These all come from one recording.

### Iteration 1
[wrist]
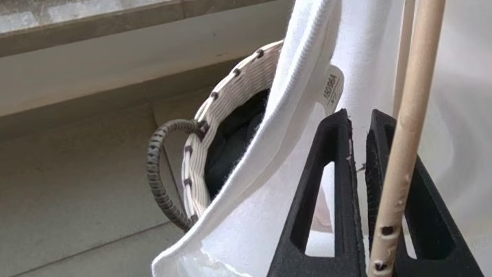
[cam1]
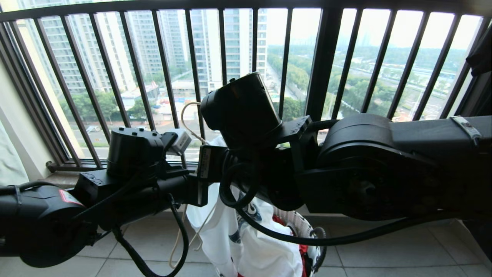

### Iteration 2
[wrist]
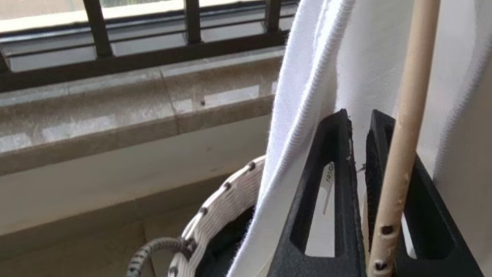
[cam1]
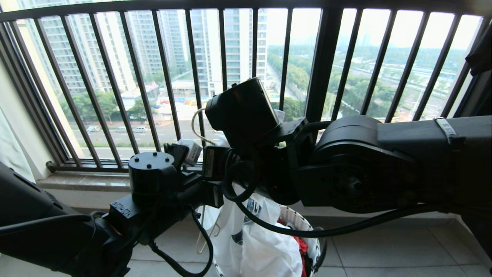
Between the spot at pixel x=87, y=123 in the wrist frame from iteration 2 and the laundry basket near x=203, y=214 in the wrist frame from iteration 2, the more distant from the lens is the spot at pixel x=87, y=123 in the wrist frame from iteration 2.
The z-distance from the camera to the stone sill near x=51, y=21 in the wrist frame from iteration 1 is 65.7cm.
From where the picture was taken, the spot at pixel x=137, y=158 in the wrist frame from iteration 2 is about 74.4cm away.
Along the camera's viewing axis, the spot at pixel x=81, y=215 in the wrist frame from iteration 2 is 82.2cm out.
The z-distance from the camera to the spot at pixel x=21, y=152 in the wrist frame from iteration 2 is 64.7cm.
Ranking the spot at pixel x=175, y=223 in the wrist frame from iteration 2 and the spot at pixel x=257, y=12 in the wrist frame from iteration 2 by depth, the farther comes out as the spot at pixel x=175, y=223 in the wrist frame from iteration 2.
